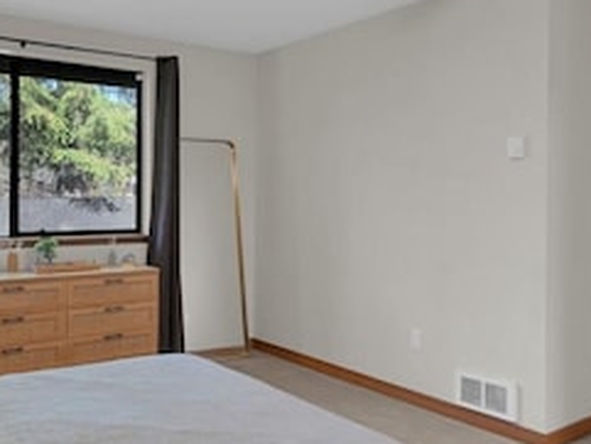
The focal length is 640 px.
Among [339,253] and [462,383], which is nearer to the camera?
[462,383]

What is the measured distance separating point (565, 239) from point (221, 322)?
2663mm

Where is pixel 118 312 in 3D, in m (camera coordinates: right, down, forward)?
(-1.15, 0.58, 4.07)

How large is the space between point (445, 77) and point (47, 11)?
2466mm

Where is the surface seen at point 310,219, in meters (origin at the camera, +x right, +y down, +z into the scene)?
(0.09, -0.03, 4.70)

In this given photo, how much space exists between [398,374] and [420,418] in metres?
0.38

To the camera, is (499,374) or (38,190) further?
(38,190)

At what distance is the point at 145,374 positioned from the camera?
2.25 meters

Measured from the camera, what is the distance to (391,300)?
13.5 feet

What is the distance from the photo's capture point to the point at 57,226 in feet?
14.2

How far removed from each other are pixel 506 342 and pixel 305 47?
249 cm

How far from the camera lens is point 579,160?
3.42 metres

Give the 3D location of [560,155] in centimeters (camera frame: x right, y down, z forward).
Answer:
(131, -34, 330)

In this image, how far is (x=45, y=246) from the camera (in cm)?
403

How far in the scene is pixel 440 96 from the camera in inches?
148

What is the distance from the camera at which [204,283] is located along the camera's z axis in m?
4.92

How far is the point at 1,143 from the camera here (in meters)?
4.04

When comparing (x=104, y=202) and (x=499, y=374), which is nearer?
(x=499, y=374)

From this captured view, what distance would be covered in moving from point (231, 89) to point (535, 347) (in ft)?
9.62

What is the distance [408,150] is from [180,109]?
175 cm

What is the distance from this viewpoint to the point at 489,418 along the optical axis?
140 inches
